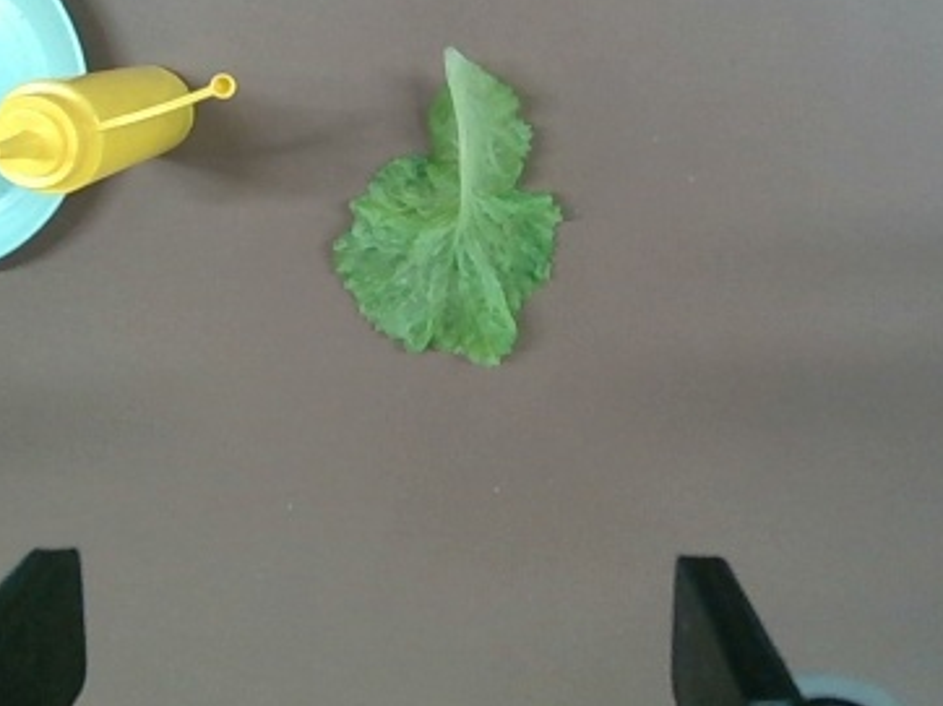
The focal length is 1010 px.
<question>Tell me the along-axis distance from the gripper's tips to the leaf located at (444, 254).
a. 38.8 cm
b. 24.0 cm</question>
<answer>a. 38.8 cm</answer>
<question>Tell me the along-axis distance from the gripper's tips to the yellow squeeze bottle located at (63, 131).
a. 104.0 cm
b. 12.0 cm
c. 50.7 cm
d. 24.7 cm</question>
<answer>d. 24.7 cm</answer>
<question>The yellow squeeze bottle located at (63, 131) sits on which side of the fingers, left or right?
a. left
b. right</question>
<answer>a. left</answer>
